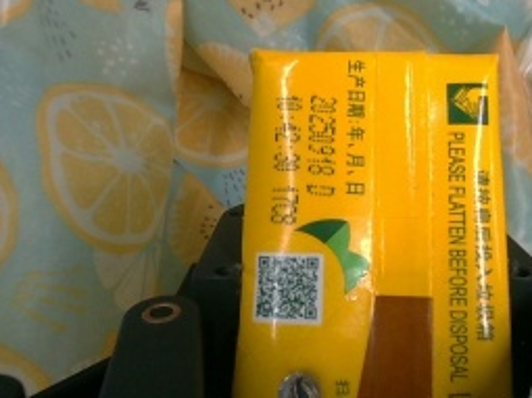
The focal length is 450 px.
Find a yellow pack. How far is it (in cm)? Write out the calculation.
Location: (374, 374)
Endpoints: (245, 255), (505, 255)
Apparent size = 505 - 245 = 260 px
Physical size ≈ 4.4 cm
Depth = focal length * physical size / apparent size = 450 * 4.4 / 260 = 7.6 cm
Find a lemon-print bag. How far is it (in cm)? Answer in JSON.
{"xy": [61, 159], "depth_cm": 10.3}
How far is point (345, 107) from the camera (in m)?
0.08
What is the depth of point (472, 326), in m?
0.07
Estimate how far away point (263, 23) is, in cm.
14.2
